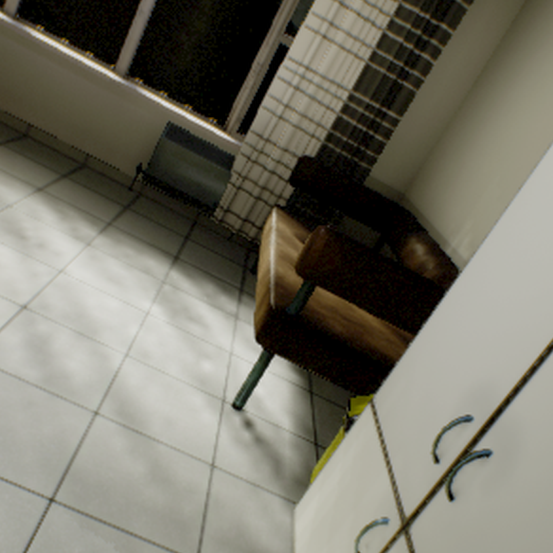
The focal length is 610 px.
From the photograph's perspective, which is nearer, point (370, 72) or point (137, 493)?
point (137, 493)

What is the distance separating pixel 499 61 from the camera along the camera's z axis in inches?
176

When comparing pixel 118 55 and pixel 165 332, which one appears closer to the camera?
pixel 165 332

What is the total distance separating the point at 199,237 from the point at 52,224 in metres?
1.40

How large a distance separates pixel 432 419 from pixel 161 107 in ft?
12.4

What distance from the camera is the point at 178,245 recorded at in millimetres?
4399

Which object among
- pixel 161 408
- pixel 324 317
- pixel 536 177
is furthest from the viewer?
pixel 324 317

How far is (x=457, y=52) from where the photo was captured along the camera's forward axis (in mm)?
4691

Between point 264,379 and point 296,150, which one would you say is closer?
point 264,379

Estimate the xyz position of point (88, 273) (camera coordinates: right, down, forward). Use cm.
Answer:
(-104, -1, 327)

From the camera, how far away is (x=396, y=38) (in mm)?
4511

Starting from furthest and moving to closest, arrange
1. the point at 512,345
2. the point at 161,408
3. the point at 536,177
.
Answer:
the point at 161,408 > the point at 536,177 > the point at 512,345

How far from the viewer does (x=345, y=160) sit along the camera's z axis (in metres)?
4.77

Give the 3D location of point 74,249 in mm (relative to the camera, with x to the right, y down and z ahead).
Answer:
(-1173, -147, 3462)

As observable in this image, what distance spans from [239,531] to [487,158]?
2.72 m

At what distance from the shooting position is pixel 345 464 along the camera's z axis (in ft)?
6.35

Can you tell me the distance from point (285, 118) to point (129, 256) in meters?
1.73

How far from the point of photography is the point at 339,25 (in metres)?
4.50

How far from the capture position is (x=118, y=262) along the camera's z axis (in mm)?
3604

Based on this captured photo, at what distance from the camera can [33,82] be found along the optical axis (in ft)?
15.6

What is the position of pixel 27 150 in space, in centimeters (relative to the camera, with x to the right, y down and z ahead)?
(-189, -94, 457)

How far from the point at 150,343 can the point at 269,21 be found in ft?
9.73

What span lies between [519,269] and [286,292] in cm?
141
